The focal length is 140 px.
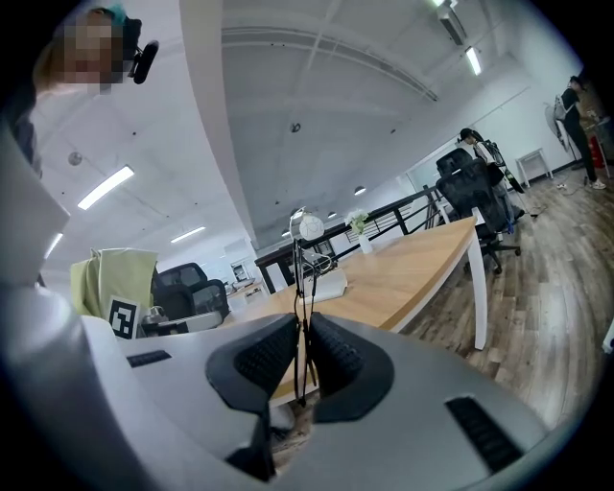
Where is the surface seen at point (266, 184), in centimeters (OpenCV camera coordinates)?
(-129.8, -176.2, 411.0)

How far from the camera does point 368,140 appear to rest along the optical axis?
369.5cm

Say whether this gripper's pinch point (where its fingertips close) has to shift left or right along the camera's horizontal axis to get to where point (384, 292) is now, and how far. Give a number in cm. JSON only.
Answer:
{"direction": "right", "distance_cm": 19.8}

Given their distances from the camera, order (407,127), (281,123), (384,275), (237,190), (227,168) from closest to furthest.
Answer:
(384,275) → (227,168) → (237,190) → (281,123) → (407,127)

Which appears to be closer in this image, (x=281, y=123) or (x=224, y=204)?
(x=281, y=123)

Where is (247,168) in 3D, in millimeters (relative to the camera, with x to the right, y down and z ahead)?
(-1517, -1850, 3201)

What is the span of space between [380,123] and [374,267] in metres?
4.589

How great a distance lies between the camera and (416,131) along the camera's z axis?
3557 millimetres

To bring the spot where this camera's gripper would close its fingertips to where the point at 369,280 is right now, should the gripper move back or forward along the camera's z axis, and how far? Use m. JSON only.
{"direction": "forward", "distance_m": 0.339}

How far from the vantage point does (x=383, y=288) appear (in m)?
0.354

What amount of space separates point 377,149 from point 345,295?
18.352 feet

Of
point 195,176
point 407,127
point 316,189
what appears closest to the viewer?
point 195,176

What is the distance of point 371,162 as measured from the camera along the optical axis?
16.268ft

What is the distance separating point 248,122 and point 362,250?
292.5cm

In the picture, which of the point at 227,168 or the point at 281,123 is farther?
the point at 281,123

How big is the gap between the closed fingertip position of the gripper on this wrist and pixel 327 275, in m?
0.450

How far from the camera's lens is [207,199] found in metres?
3.651

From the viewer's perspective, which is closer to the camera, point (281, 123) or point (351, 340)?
point (351, 340)

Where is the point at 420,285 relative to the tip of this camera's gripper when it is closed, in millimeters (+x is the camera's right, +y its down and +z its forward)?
(258, 43, 163)

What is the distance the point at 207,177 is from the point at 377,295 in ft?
13.522

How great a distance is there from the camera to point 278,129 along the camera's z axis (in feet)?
8.321

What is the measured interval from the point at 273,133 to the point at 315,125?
95.5 cm

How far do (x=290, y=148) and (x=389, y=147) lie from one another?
373.9 cm

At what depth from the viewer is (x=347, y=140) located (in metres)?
3.506

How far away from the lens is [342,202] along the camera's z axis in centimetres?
666.7

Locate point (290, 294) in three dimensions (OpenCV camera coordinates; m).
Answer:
(-0.095, 0.266, 0.701)

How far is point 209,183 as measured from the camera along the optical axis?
3.163 meters
